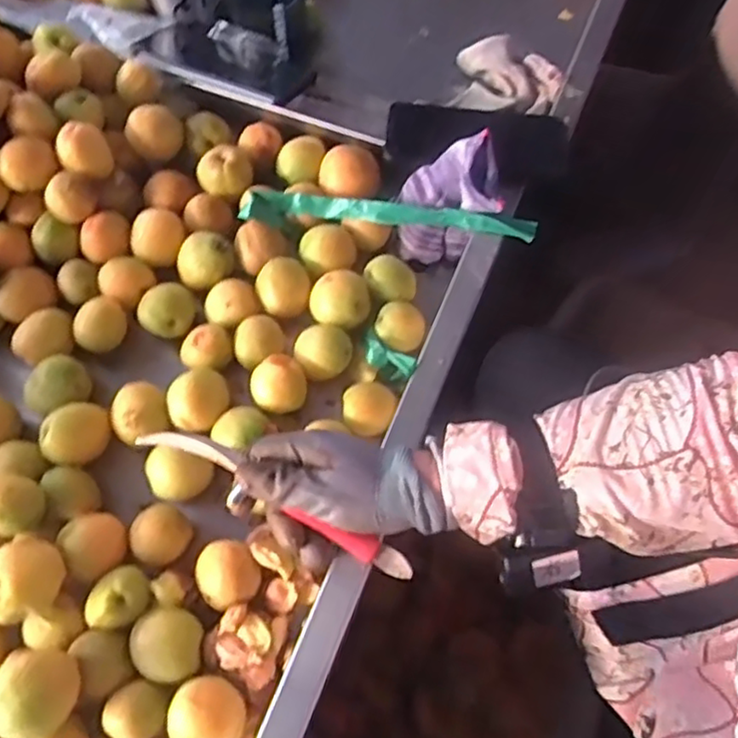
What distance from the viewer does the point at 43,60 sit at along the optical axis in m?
0.585

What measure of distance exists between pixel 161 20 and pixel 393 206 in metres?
0.333

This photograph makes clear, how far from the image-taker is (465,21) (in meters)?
0.866

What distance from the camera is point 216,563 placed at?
47.8 cm

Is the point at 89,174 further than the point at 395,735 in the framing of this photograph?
No

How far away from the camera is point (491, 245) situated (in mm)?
571

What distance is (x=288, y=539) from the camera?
436 millimetres

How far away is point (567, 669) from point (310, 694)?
0.323 m

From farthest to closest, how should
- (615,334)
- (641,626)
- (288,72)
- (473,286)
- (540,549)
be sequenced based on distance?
(615,334)
(288,72)
(473,286)
(641,626)
(540,549)

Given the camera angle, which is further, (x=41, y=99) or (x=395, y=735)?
(x=395, y=735)

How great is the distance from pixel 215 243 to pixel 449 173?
8.50 inches

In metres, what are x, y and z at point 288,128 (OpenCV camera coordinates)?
(-0.079, -0.236, 0.637)

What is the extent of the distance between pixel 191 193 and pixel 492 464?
1.273 ft

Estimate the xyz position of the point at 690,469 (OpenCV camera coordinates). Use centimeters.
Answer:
(18.4, 5.7, 38.7)

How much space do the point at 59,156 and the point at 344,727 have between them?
0.623 metres

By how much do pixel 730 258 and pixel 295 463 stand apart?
39.22 inches

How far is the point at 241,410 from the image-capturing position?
526mm

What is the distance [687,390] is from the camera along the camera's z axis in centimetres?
39.5

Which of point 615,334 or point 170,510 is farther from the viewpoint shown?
point 615,334

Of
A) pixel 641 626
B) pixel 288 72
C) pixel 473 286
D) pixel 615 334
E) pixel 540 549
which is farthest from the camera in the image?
pixel 615 334

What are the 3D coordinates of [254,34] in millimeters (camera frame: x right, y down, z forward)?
(-113, -330, 638)

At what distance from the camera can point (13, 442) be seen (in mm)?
514

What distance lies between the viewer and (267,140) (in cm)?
62.3
